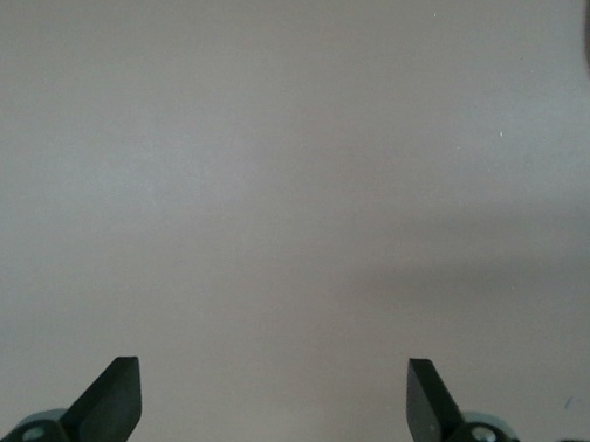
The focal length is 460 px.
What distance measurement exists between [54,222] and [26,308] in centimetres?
12.7

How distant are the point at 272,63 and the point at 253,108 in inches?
2.50

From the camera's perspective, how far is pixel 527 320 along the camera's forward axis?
1.996 ft

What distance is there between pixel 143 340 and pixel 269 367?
179 millimetres

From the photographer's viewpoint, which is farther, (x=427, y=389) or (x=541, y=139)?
(x=541, y=139)

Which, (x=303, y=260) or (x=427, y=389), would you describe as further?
(x=303, y=260)

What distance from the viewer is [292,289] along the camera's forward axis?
61.7cm

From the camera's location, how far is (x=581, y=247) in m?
0.60

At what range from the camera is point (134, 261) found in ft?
2.04

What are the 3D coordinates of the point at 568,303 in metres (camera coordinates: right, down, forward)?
(0.370, 0.112, 0.605)

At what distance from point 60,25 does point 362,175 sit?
0.45 meters

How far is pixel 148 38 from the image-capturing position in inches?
23.70

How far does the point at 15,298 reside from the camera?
24.94 inches

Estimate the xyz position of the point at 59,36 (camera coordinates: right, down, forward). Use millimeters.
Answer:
(-317, -248, 607)

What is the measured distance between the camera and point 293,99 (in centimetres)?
60.0

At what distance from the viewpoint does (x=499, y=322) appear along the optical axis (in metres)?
0.61

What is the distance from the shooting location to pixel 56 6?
0.60 m

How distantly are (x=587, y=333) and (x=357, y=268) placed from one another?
12.79 inches

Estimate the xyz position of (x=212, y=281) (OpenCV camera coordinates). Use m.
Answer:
(-0.112, 0.082, 0.620)

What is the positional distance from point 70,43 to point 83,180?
184 mm
